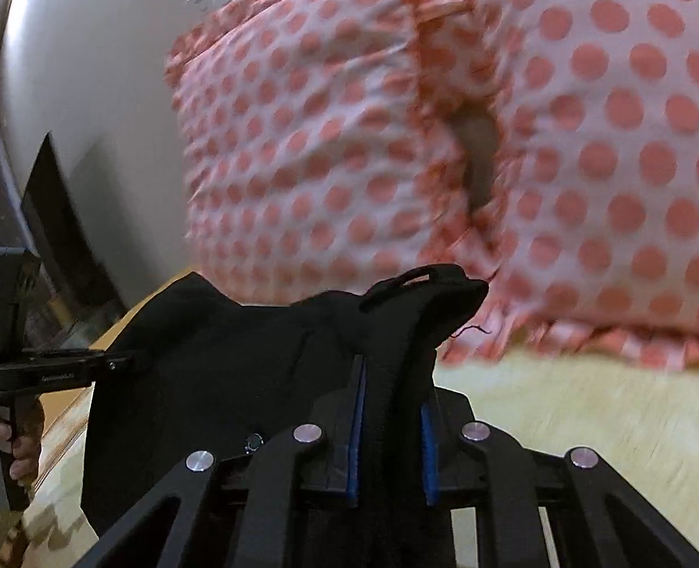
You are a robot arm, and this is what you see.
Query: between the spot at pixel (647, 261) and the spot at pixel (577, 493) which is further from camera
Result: I think the spot at pixel (647, 261).
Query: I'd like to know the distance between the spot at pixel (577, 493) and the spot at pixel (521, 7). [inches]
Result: Roughly 11.1in in a straight line.
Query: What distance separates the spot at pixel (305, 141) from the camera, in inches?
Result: I'd estimate 13.1in.
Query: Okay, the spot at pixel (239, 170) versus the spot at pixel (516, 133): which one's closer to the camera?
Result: Closer: the spot at pixel (516, 133)
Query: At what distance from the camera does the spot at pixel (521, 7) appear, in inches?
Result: Depth: 6.9in.
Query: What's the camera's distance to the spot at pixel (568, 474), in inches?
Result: Approximately 2.3in.
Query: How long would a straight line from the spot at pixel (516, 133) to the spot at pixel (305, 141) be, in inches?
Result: About 7.9in.
